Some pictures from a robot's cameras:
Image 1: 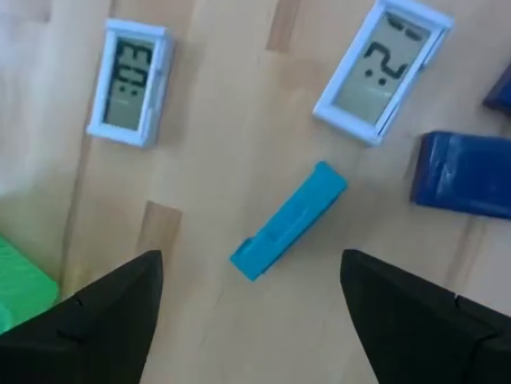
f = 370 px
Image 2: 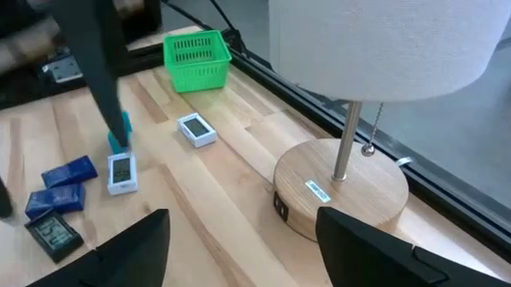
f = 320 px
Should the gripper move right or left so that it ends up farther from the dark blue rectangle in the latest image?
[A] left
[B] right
B

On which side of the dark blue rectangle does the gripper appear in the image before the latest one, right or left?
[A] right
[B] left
B

